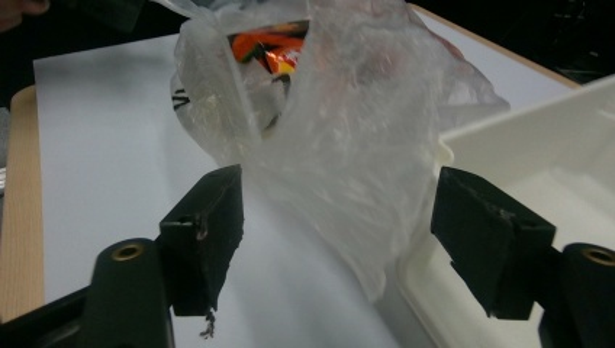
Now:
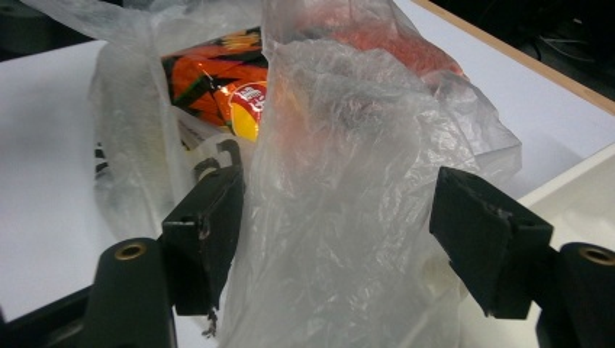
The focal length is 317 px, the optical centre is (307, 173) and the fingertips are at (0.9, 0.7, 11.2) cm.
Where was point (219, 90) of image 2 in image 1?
[269, 55]
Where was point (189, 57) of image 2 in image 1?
[247, 33]
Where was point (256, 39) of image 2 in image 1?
[296, 25]
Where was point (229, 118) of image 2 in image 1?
[277, 70]
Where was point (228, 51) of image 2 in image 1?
[276, 30]
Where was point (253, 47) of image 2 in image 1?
[295, 29]
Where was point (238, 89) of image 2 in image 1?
[284, 51]
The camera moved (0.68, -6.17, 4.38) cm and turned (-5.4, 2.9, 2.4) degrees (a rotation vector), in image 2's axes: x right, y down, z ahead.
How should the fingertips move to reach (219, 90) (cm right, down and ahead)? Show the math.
In image 1: (269, 55)
Lens distortion: small
Corrected for the turn = (269, 55) rotated by (5.4, -2.9, -2.4) degrees = (245, 21)
Shift in y = 21 - 90 = -69 px
Pixels from centre = 21 - 173 = -152 px
Depth = (focal length × move down - pixels from centre × move ahead) / shift = (317 × (-6.17) - (-152) × 4.38) / (-69) = (-1955.89 - (-665.76)) / (-69) = -1290.13 / (-69) = 18.7 cm
Right of the camera = (x - centre x) × depth / focal length = (219 - 307) × 18.7 / 317 = -5.2 cm
Down from the camera = (y - centre y) × depth / focal length = (90 - 173) × 18.7 / 317 = -4.9 cm
Offset = (right, down, depth) - fingertips = (-5.2, -4.9, 18.7) - (0.9, 0.7, 11.2) = (-6.1, -5.6, 7.5) cm
Between the fingers? no
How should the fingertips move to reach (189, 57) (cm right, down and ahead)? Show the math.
In image 1: (247, 33)
Lens distortion: small
Corrected for the turn = (247, 33) rotated by (5.4, -2.9, -2.4) degrees = (220, -3)
Shift in y = -3 - 57 = -60 px
Pixels from centre = -3 - 173 = -176 px
Depth = (focal length × move down - pixels from centre × move ahead) / shift = (317 × (-6.17) - (-176) × 4.38) / (-60) = (-1955.89 - (-770.88)) / (-60) = -1185.01 / (-60) = 19.8 cm
Right of the camera = (x - centre x) × depth / focal length = (189 - 307) × 19.8 / 317 = -7.4 cm
Down from the camera = (y - centre y) × depth / focal length = (57 - 173) × 19.8 / 317 = -7.2 cm
Offset = (right, down, depth) - fingertips = (-7.4, -7.2, 19.8) - (0.9, 0.7, 11.2) = (-8.3, -7.9, 8.6) cm
Between the fingers? no
